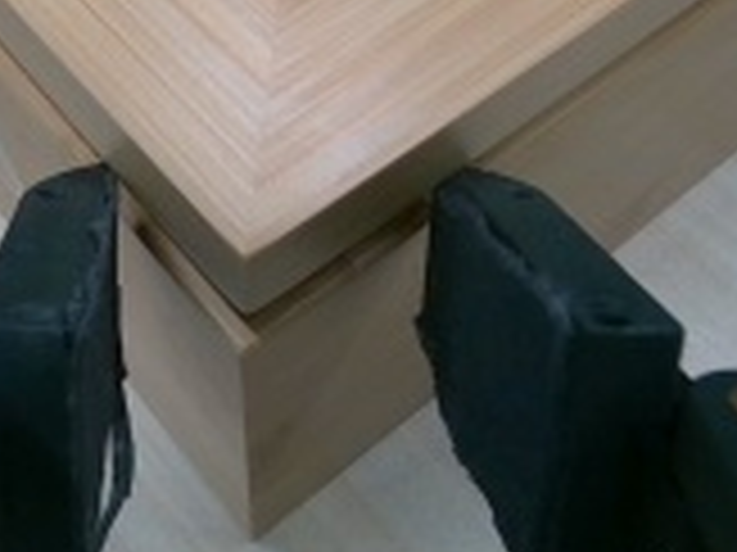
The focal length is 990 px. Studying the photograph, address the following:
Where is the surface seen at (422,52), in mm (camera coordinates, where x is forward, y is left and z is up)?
(84, -4, 19)

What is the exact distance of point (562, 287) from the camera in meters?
0.077

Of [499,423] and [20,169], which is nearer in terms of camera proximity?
[499,423]

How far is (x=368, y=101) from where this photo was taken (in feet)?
0.268

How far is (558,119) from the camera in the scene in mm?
100

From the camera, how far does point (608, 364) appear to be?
7.4 centimetres

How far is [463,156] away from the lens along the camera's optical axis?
90 mm

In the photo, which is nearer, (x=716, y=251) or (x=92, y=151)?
(x=92, y=151)

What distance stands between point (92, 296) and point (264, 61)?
25 millimetres

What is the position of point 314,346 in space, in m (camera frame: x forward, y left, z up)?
(0.095, 0.005, -0.007)

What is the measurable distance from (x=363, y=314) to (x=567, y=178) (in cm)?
3.8

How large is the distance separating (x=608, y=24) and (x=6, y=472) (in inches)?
2.49

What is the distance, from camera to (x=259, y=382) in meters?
0.093

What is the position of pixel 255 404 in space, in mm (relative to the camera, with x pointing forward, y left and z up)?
(96, 11, -12)

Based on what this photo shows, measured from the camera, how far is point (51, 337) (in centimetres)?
6.7

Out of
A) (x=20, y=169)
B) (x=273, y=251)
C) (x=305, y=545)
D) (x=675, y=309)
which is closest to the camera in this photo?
(x=273, y=251)

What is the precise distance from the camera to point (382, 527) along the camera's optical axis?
0.167m

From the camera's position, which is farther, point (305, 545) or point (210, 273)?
point (305, 545)

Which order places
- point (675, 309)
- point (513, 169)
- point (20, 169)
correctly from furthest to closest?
point (675, 309) → point (20, 169) → point (513, 169)

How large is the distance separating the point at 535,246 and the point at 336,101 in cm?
2.0

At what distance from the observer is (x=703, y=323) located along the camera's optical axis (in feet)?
0.626

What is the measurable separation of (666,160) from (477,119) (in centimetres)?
9.4
